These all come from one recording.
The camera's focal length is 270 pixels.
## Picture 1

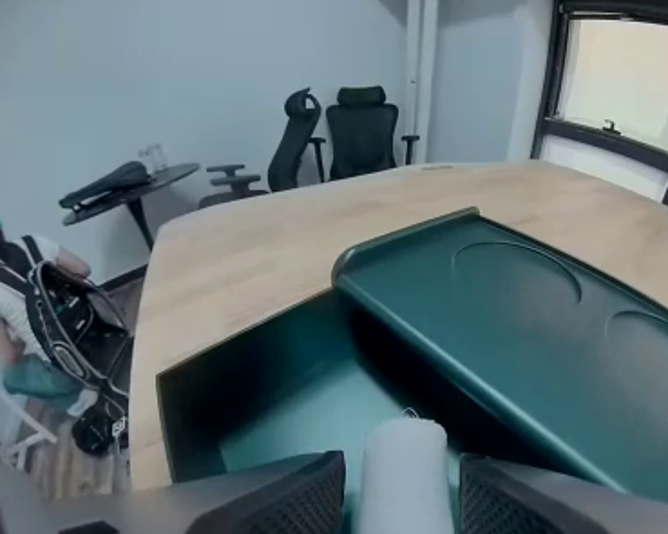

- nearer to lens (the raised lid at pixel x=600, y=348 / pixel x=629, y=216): The raised lid at pixel x=600, y=348
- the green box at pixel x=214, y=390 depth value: 5.4 inches
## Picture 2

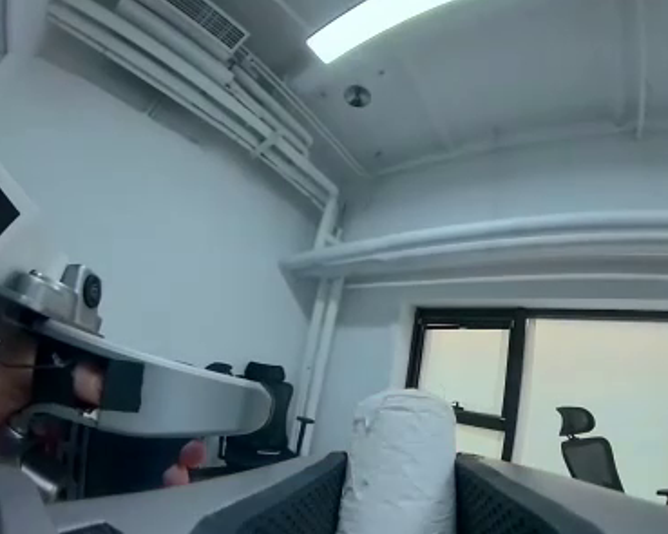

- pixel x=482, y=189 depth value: 74.6 inches
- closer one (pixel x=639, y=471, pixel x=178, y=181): Pixel x=639, y=471
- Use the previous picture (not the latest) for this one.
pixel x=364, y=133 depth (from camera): 73.7 inches
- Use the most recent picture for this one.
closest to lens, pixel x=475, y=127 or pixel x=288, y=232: Pixel x=475, y=127
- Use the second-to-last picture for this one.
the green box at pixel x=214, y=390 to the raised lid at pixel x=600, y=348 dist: 7.7 inches
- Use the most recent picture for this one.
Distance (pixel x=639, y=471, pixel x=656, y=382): 24.1 inches
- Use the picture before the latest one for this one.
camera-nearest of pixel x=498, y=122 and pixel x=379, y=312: Pixel x=379, y=312
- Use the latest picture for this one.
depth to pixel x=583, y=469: 29.3 inches
